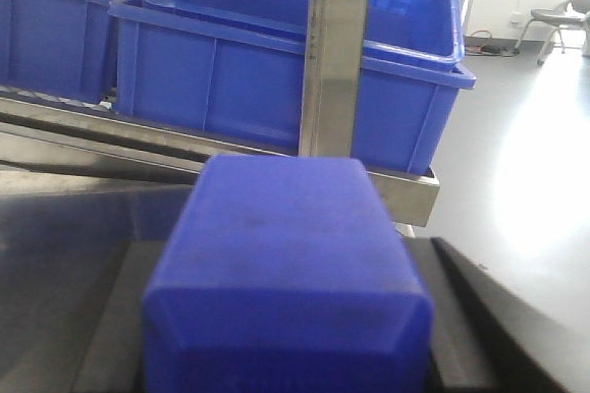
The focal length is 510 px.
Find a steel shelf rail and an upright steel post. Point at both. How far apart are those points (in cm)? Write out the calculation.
Steel shelf rail: at (159, 148), depth ≈ 68.4 cm
Upright steel post: at (341, 21), depth ≈ 55.2 cm
Gap in the image plane ≈ 27.0 cm
Depth gap = 68.4 − 55.2 = 13.2 cm
Total distance = √(gap in the image plane² + depth gap²) = √(27.0² + 13.2²) = 30.1 cm
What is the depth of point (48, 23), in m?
0.70
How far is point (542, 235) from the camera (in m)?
1.95
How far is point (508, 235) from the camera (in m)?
1.92
